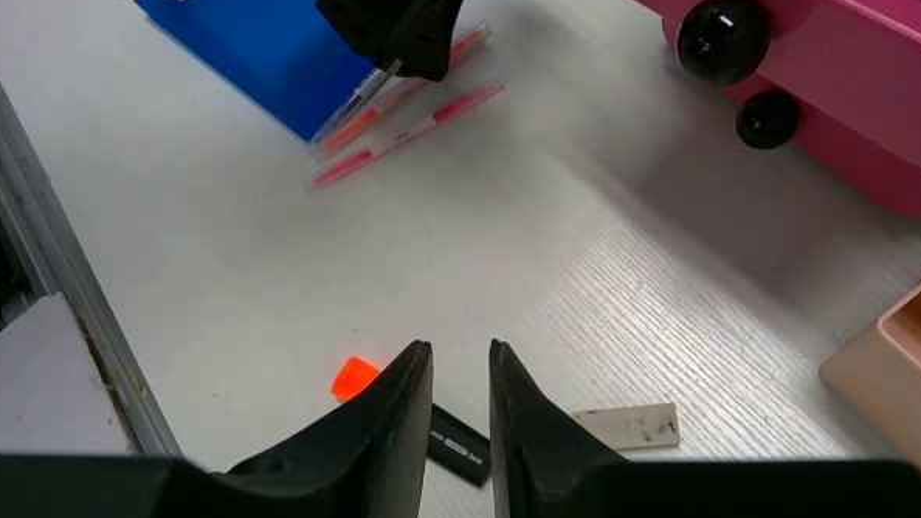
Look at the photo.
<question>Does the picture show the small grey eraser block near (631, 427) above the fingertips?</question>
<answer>No.</answer>
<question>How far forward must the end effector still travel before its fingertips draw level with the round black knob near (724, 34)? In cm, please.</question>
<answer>That'd be 11.0 centimeters.</answer>
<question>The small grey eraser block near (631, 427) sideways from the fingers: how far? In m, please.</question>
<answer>0.080 meters to the right, roughly.</answer>
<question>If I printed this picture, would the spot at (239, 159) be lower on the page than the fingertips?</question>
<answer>No.</answer>
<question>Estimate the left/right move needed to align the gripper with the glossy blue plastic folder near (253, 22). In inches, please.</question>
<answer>Roughly 7.0 inches to the left for the glossy blue plastic folder near (253, 22).</answer>
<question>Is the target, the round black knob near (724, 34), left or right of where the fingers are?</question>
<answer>Going by the photo, right.</answer>
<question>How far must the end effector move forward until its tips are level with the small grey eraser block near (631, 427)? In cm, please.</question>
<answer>5.8 centimeters along the approach axis.</answer>
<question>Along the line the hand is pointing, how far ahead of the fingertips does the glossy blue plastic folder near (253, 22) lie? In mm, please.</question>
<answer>375 millimeters.</answer>
